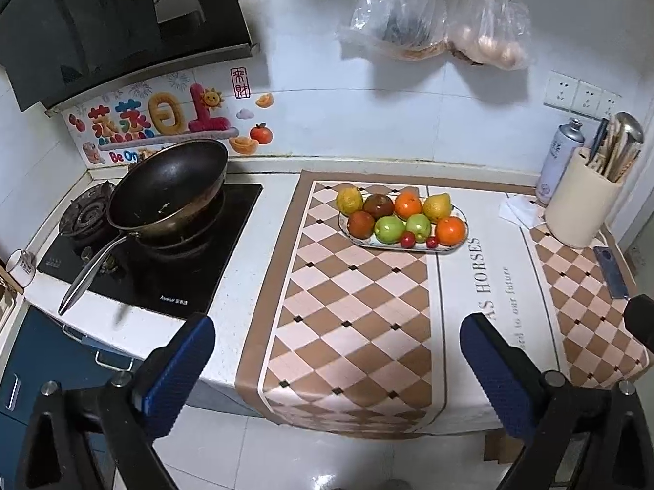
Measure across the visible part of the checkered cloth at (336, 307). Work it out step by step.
Physical size ≈ 26.5 cm
Endpoints: (284, 295), (430, 329)
Apparent size = √((430 - 284)² + (329 - 295)²) = 150 px
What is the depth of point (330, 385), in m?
0.413
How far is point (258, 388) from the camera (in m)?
0.412
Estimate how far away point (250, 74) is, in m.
0.619
